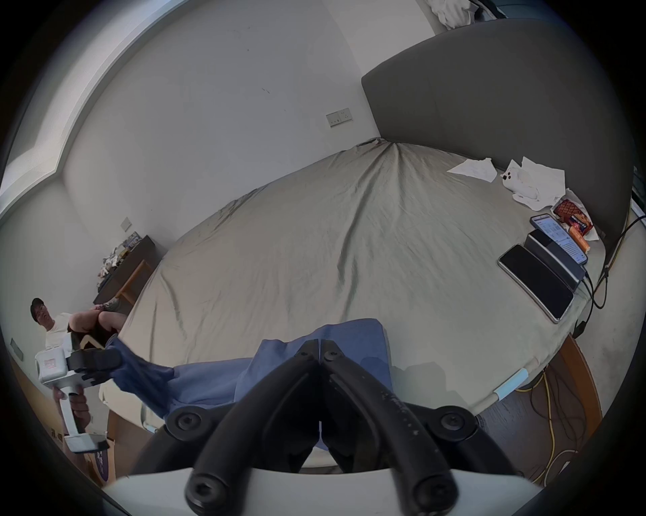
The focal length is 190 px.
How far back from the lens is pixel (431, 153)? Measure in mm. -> About 671 millimetres from the camera.
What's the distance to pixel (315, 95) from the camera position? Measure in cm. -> 100.9 centimetres or so.
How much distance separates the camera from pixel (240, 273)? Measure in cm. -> About 51.8 centimetres from the camera.
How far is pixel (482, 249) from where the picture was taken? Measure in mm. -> It's roughly 269 millimetres from the lens.
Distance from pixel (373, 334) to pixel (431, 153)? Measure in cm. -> Straight line: 82.8 centimetres.
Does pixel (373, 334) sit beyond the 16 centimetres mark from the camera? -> yep
